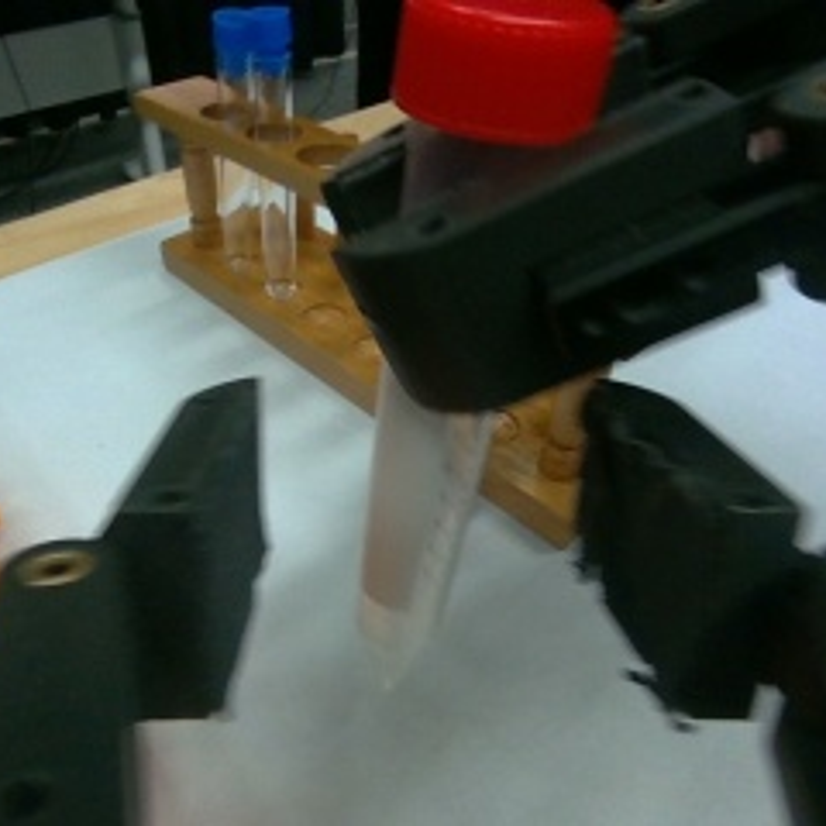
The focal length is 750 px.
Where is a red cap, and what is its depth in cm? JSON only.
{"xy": [504, 60], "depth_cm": 6.9}
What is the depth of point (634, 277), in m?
0.076
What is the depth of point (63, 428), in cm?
28.5
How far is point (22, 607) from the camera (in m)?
0.065
